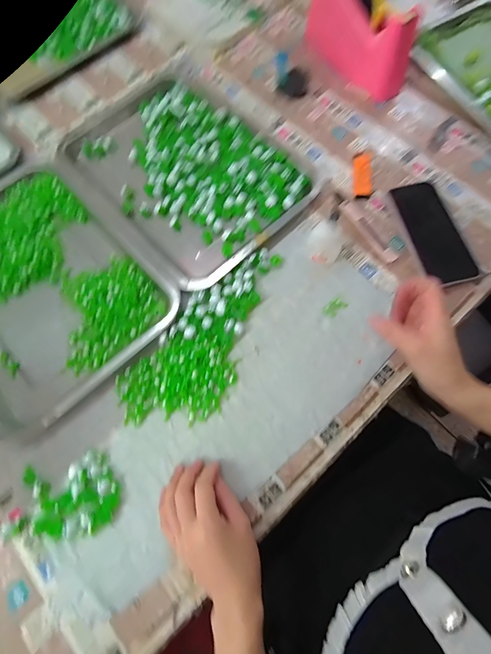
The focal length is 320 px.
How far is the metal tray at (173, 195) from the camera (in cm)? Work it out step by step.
Edge pixels: (125, 97), (260, 247)
True span across the line of sight ≈ 30.5 cm
Span in pixels = √((260 − 125)² + (247 − 97)²) = 202 px
Distance from the camera = focal length × true span ÷ span in pixels = 320 × 30.5 ÷ 202 = 48.3 cm
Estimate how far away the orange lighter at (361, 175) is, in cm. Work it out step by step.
Edge pixels: (362, 152), (362, 198)
True span across the line of sight ≈ 6.8 cm
Span in pixels = 198 − 152 = 46 px
Distance from the camera = focal length × true span ÷ span in pixels = 320 × 6.8 ÷ 46 = 47.3 cm
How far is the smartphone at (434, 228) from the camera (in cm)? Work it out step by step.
Edge pixels: (405, 185), (458, 284)
True span across the line of sight ≈ 15.4 cm
Span in pixels = √((458 − 405)² + (284 − 185)²) = 112 px
Distance from the camera = focal length × true span ÷ span in pixels = 320 × 15.4 ÷ 112 = 44.0 cm
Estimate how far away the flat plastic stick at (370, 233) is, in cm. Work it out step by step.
Edge pixels: (343, 202), (392, 262)
True span across the line of sight ≈ 10.9 cm
Span in pixels = √((392 − 343)² + (262 − 202)²) = 77 px
Distance from the camera = focal length × true span ÷ span in pixels = 320 × 10.9 ÷ 77 = 45.3 cm
